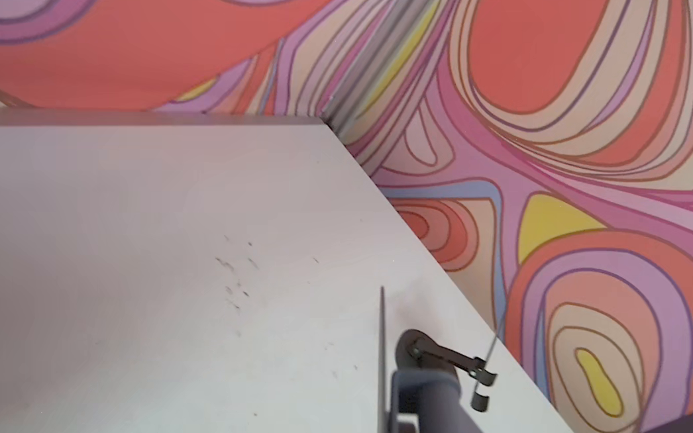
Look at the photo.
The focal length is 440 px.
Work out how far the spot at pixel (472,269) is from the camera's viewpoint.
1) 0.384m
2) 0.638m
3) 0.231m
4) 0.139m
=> 2
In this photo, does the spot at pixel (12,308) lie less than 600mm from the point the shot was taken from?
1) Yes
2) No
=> 1
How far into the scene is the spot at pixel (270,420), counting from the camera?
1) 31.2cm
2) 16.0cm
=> 1
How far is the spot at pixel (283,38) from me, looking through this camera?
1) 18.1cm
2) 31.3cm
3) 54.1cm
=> 3
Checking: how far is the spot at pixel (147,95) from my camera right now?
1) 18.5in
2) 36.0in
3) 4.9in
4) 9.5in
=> 1
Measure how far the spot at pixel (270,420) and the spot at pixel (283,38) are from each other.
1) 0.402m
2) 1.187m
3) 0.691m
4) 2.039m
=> 1
